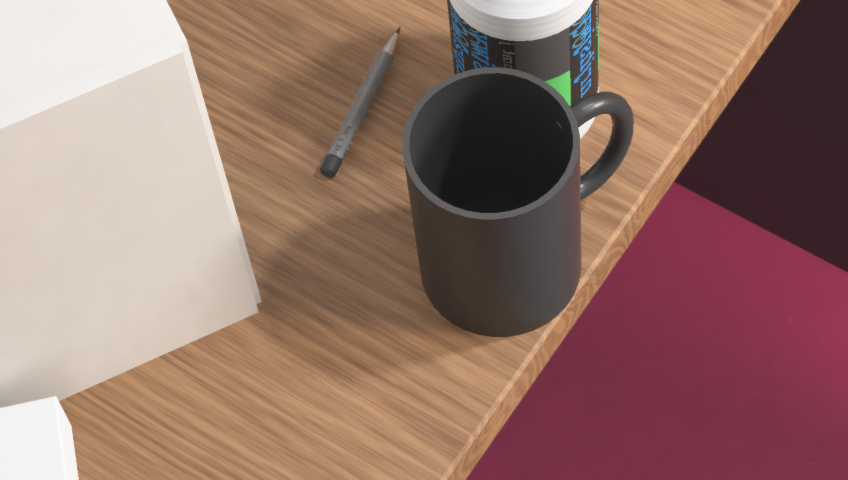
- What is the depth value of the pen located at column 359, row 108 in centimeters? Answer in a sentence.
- Its depth is about 108.5 cm.
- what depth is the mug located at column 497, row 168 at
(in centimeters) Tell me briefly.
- Roughly 103.7 cm from the viewpoint.
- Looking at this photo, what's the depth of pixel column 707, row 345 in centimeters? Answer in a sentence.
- It's 195.2 cm away.
